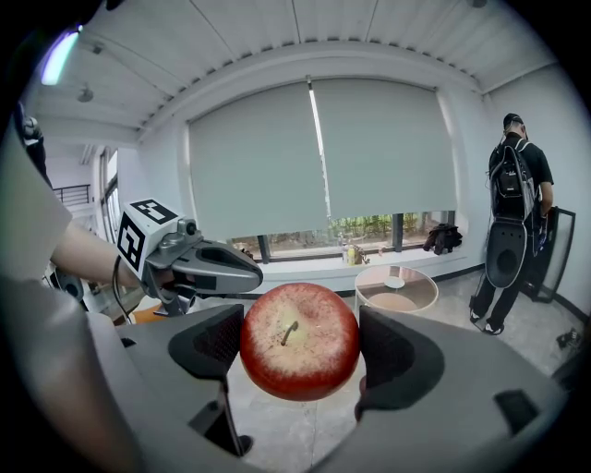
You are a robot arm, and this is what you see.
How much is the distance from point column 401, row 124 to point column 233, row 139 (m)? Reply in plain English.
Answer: Approximately 2.10m.
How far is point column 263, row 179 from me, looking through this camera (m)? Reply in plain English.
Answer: 1.56m.
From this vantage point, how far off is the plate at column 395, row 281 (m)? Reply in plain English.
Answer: Estimated at 0.95m.
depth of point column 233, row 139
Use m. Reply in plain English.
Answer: Maybe 1.48m.
